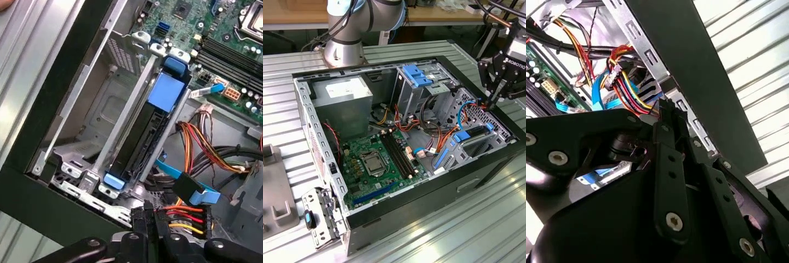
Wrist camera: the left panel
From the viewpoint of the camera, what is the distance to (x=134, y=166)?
0.663 feet

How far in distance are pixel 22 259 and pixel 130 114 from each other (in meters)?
0.321

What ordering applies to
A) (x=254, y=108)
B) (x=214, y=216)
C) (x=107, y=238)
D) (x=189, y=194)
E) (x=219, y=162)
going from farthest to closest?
(x=214, y=216) → (x=254, y=108) → (x=219, y=162) → (x=107, y=238) → (x=189, y=194)

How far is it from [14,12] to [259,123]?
39.7 cm

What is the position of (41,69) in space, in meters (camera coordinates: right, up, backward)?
(-0.137, 0.094, -0.363)

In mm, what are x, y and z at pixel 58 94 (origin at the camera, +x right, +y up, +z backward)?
(-55, 28, -183)

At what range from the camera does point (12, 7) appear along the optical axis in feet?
1.192

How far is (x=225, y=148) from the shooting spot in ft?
0.967

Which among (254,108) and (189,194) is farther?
(254,108)

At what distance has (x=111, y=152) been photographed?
0.679 ft

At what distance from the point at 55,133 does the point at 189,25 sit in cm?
24.8

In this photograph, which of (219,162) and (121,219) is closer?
(121,219)

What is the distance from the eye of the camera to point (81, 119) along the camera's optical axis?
0.332 m

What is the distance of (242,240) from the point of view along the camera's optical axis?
0.298 meters

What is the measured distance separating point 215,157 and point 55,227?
0.184 metres

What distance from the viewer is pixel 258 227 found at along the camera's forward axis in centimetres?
28.2

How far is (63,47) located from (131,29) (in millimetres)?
182

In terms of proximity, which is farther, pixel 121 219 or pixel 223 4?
pixel 223 4

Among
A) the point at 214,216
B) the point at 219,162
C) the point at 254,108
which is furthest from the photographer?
the point at 214,216

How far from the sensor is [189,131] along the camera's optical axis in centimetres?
29.4

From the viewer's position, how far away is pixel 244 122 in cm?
34.0

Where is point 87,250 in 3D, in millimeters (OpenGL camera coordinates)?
(-19, -50, -101)

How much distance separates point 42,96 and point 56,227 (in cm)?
10.2
